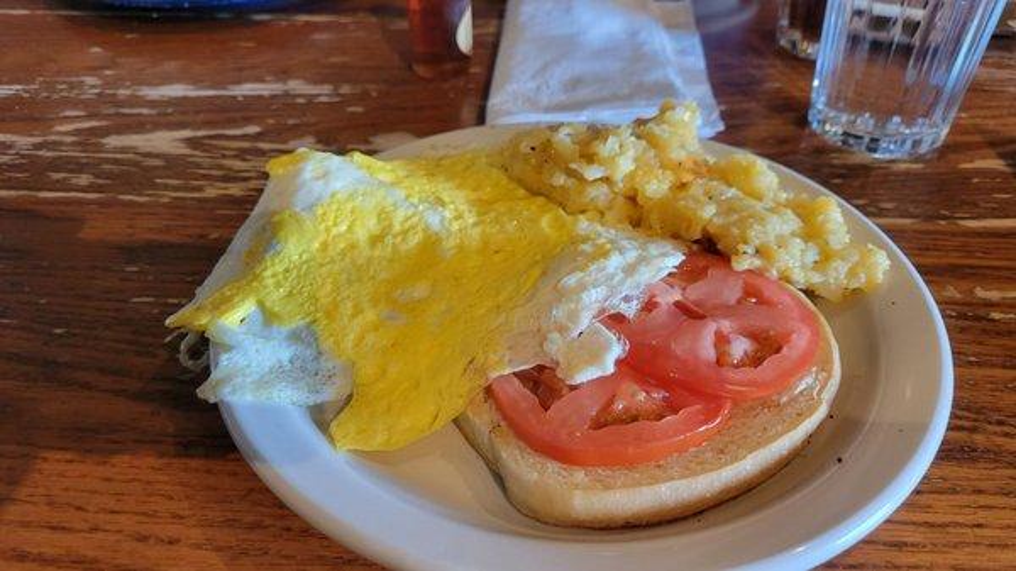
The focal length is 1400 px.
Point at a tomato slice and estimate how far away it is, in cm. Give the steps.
Position in the image: (608, 417)
Edge pixels: (498, 409), (722, 424)
Span in the image = sqrt((722 - 498)^2 + (424 - 409)^2) = 225 px
Actual span: about 6.7 cm
Depth = focal length * actual span / span in the image = 1400 * 6.7 / 225 = 41.7 cm
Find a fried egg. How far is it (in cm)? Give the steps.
Position in the image: (412, 292)
Edge pixels: (168, 322), (681, 256)
Span in the image = sqrt((681 - 168)^2 + (322 - 256)^2) = 517 px
Actual span: about 16.8 cm
Depth = focal length * actual span / span in the image = 1400 * 16.8 / 517 = 45.5 cm
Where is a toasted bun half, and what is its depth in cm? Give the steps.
Position in the image: (669, 475)
Edge pixels: (507, 492), (825, 414)
Span in the image = sqrt((825 - 507)^2 + (492 - 414)^2) = 327 px
Actual span: about 9.7 cm
Depth = focal length * actual span / span in the image = 1400 * 9.7 / 327 = 41.5 cm
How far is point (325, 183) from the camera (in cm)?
48.9
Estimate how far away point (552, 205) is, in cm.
49.0
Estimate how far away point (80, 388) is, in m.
0.47
